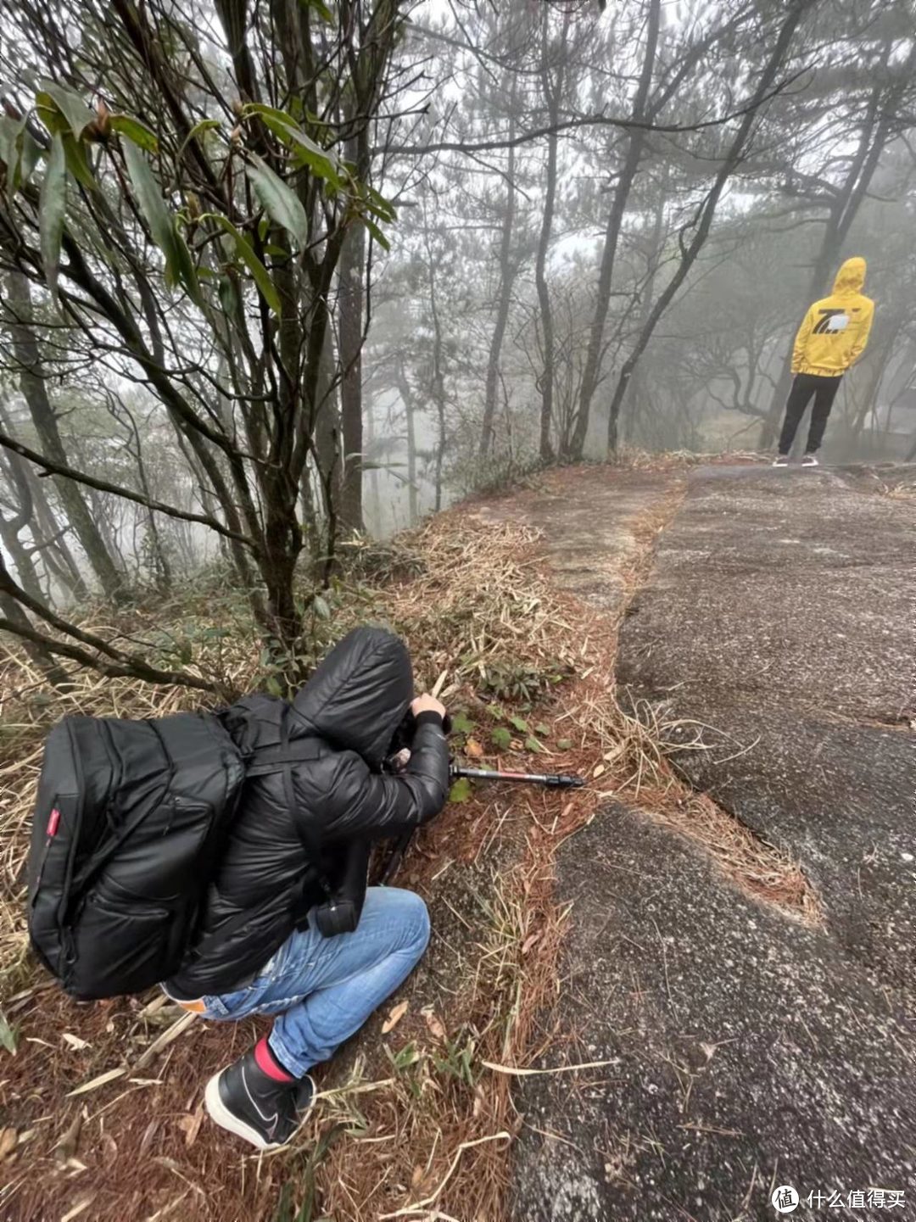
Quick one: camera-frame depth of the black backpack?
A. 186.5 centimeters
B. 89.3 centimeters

B

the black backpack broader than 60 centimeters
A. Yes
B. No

B

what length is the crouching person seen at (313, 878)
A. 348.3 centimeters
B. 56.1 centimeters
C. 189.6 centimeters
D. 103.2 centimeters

D

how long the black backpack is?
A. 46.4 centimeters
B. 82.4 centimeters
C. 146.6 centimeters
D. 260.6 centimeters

A

